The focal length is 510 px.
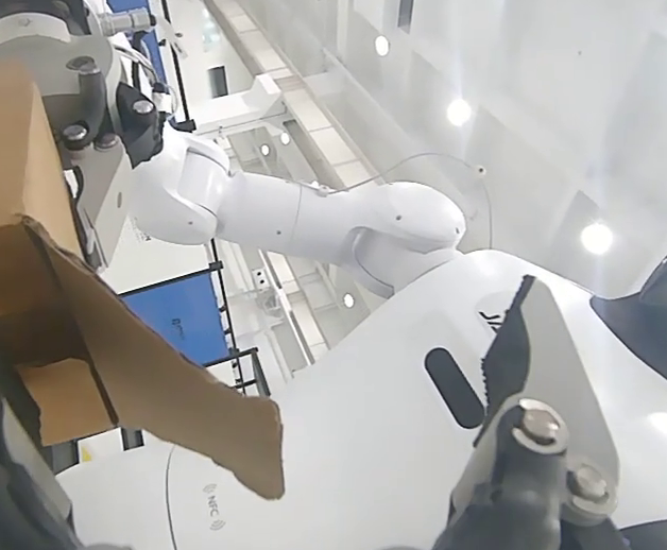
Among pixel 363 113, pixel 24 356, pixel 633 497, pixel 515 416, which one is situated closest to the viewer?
pixel 515 416

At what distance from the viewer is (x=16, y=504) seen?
6.4 centimetres

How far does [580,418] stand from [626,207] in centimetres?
481.8

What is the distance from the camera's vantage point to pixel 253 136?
6584 mm

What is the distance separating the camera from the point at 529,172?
4.818m

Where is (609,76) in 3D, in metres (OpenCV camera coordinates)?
(2.039, -1.470, 3.966)

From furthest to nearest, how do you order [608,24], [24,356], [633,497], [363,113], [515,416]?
[363,113] → [608,24] → [633,497] → [24,356] → [515,416]

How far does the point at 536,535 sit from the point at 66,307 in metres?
0.104

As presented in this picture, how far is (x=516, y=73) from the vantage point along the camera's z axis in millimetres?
4544

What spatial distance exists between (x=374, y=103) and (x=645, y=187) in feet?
9.813

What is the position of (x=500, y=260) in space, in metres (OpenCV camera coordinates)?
(0.158, -0.014, 0.511)

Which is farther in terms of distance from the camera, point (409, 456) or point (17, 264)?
point (409, 456)

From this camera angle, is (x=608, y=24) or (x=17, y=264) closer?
(x=17, y=264)

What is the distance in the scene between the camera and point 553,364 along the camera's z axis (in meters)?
0.102

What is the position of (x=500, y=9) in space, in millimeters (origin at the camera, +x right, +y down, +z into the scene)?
(1413, -2244, 4391)

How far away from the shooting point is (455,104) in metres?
5.114

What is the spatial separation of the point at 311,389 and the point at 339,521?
0.119 metres

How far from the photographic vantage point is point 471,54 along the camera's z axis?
4.819m

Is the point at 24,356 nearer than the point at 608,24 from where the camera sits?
Yes

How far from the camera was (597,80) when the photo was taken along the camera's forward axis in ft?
13.274

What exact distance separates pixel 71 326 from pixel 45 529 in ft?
0.211

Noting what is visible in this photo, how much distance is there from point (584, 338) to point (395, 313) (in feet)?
0.496

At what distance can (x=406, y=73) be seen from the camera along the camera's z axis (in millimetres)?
5571
